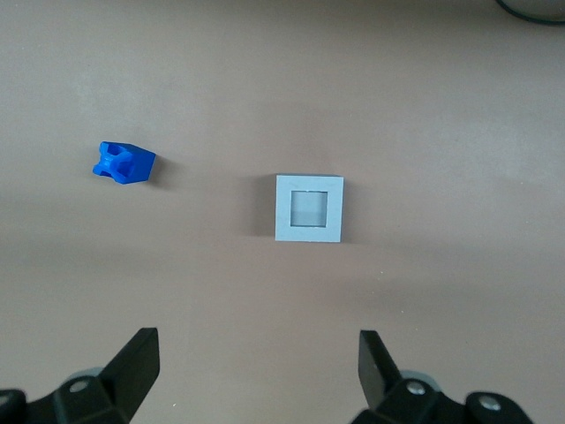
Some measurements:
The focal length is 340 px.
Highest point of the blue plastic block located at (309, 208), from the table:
0.08 metres
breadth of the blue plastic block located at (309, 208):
0.09 metres
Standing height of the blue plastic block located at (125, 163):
0.09 metres
